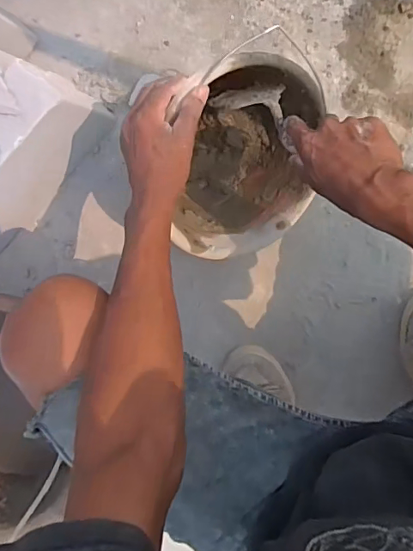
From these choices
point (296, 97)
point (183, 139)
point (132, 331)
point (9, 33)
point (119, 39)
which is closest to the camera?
point (132, 331)

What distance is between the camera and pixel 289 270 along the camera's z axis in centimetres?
75.1

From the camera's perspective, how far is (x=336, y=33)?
2.237 ft

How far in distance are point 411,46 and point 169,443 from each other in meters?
0.649

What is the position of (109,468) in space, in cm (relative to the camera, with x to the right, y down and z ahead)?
(-6.1, 11.9, 33.1)

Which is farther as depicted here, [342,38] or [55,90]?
[342,38]

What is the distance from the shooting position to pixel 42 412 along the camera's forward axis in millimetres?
440

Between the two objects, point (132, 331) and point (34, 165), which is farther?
point (34, 165)

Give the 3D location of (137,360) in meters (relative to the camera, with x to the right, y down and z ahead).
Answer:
(-0.052, 0.062, 0.383)

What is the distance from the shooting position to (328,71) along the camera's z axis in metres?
0.692

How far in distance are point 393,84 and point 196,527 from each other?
0.625 m

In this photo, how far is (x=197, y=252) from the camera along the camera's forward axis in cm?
60.4

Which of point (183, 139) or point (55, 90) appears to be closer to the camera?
point (183, 139)

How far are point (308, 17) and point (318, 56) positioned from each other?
62 mm

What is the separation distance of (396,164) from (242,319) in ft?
1.380

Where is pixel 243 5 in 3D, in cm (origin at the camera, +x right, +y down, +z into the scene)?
(5.8, -42.2, 69.3)

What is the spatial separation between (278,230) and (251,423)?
0.829 ft

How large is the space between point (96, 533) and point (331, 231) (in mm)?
546

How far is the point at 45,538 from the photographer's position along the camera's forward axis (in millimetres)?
294

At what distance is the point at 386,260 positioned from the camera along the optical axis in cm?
72.5

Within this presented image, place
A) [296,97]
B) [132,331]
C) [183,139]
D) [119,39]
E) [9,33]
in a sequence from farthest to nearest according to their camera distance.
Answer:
[119,39]
[9,33]
[296,97]
[183,139]
[132,331]

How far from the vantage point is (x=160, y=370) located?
38.4 cm

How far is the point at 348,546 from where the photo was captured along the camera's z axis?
321mm
